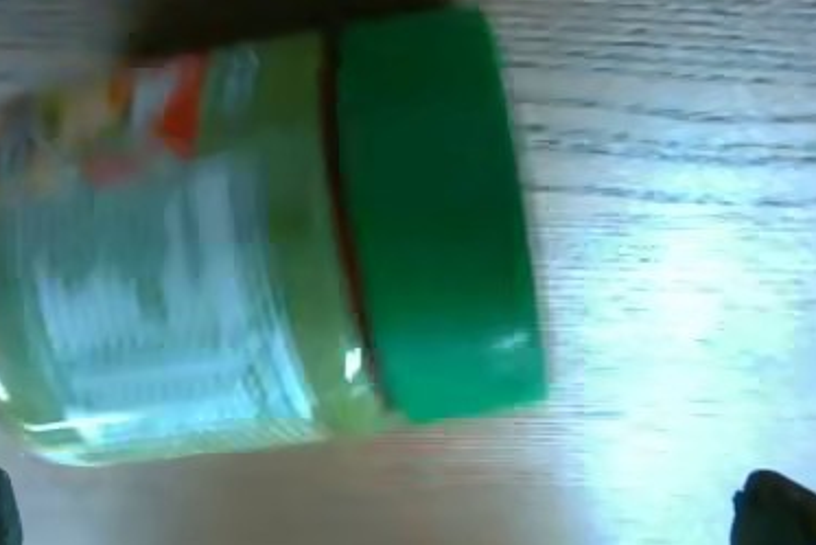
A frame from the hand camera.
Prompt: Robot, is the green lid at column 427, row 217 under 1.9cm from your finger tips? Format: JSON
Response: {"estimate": false}

